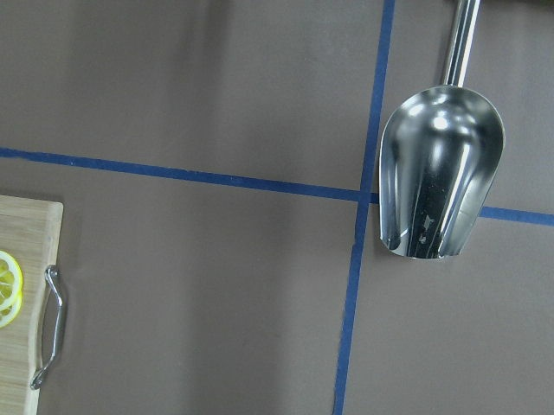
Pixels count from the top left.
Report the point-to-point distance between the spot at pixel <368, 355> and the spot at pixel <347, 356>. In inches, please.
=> 0.7
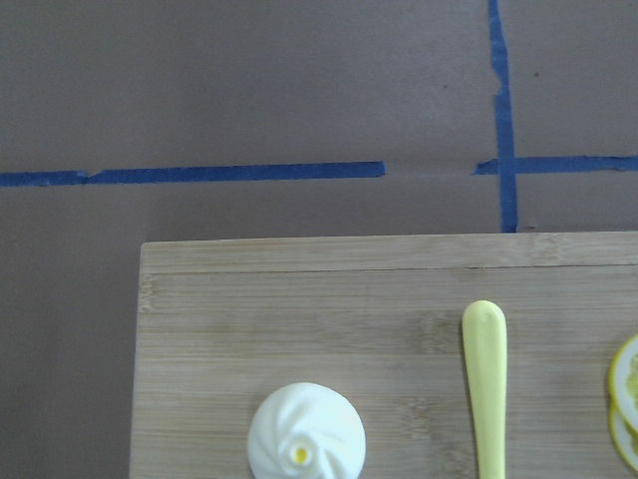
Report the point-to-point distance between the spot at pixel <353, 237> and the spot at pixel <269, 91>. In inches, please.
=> 4.5
